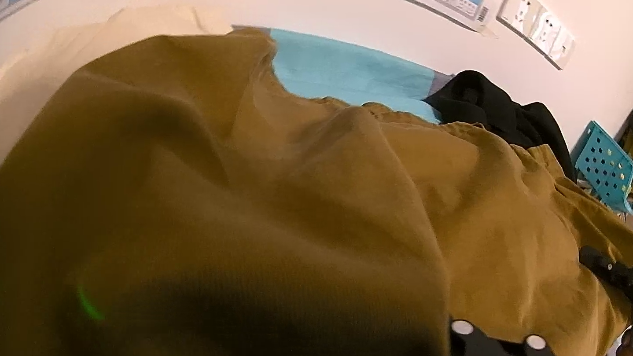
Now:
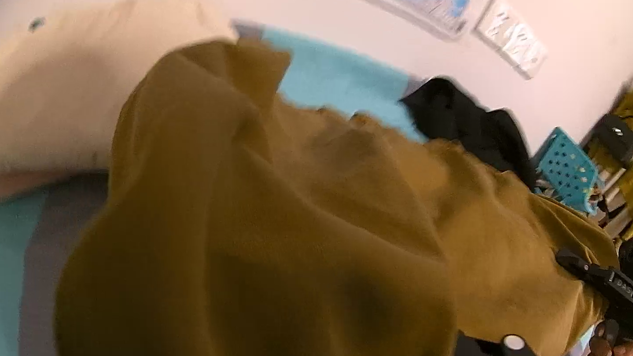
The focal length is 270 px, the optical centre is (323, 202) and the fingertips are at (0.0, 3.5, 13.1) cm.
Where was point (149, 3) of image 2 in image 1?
[137, 13]
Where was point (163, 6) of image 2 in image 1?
[152, 15]
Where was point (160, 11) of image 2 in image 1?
[146, 19]
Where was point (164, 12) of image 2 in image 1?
[147, 21]
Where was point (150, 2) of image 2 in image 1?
[138, 12]
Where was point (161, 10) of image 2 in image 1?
[148, 18]
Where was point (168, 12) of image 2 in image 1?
[151, 20]
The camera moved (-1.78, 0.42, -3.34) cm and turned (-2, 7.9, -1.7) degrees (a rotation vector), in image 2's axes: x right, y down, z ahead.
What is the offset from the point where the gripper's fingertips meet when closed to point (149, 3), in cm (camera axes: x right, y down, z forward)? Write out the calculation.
Match in image 1: (137, 13)
Lens distortion: too large to triangulate
Depth by eye ≈ 13.8 cm
Right of the camera ≈ -14.2 cm
Down from the camera ≈ -16.2 cm
From the fingertips = (right, down, depth) - fingertips = (-14.2, -16.2, 13.8) - (0.0, 3.5, 13.1) = (-14.2, -19.7, 0.7) cm
Would closing now pinch that exact spot? no
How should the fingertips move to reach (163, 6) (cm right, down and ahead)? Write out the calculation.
Match in image 1: (152, 15)
Lens distortion: too large to triangulate
Depth by eye ≈ 15.0 cm
Right of the camera ≈ -13.4 cm
Down from the camera ≈ -16.4 cm
From the fingertips = (right, down, depth) - fingertips = (-13.4, -16.4, 15.0) - (0.0, 3.5, 13.1) = (-13.4, -19.9, 1.9) cm
Would closing now pinch that exact spot? no
